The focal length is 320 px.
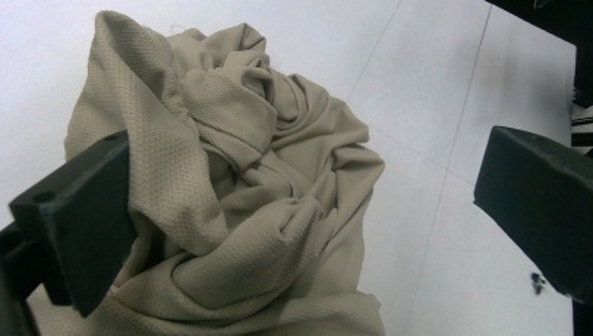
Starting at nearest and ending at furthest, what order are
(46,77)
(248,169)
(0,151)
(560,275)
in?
(560,275)
(248,169)
(0,151)
(46,77)

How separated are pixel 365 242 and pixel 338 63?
0.148m

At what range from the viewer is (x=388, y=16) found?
0.307 metres

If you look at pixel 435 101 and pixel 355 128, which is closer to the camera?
pixel 355 128

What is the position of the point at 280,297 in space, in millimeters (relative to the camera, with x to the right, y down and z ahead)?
(-5, 43, 107)

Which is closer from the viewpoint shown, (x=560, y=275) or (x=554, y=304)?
(x=560, y=275)

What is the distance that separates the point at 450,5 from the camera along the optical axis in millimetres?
338

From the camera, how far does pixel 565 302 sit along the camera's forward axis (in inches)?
8.46

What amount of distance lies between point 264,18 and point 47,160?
0.187m

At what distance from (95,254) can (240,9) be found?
24.9 cm

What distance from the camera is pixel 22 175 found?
0.174 meters

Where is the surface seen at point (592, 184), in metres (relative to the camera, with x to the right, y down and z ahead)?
(0.057, 0.003, 0.060)

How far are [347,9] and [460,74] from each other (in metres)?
0.122

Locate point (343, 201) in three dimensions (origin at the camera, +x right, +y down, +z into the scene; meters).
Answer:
(0.023, 0.016, 0.155)

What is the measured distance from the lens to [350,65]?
26.6 centimetres

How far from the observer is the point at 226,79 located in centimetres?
12.7

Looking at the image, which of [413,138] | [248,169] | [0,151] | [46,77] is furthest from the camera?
[413,138]

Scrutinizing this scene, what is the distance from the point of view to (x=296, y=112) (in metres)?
0.186

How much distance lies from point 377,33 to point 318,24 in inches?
2.24

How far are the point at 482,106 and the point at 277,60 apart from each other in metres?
0.187

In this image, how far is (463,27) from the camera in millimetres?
326

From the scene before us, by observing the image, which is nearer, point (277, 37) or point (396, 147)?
point (396, 147)

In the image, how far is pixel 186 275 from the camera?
0.287ft
